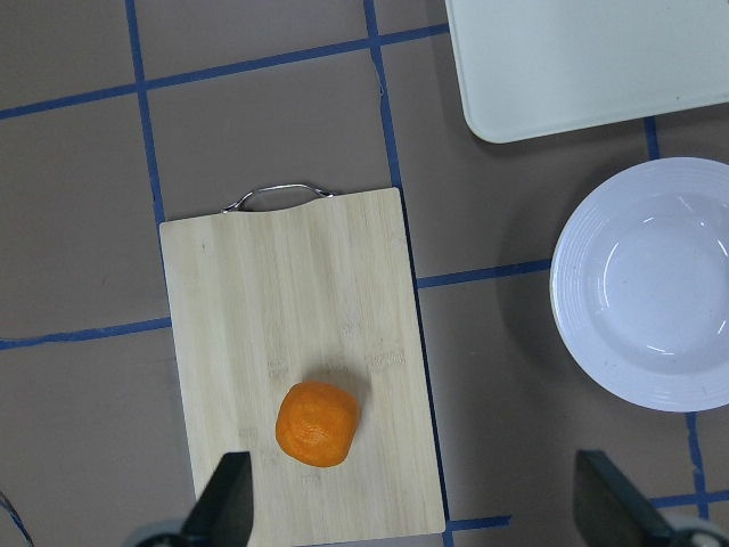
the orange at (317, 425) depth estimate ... 0.445 meters
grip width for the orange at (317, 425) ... 0.071 meters
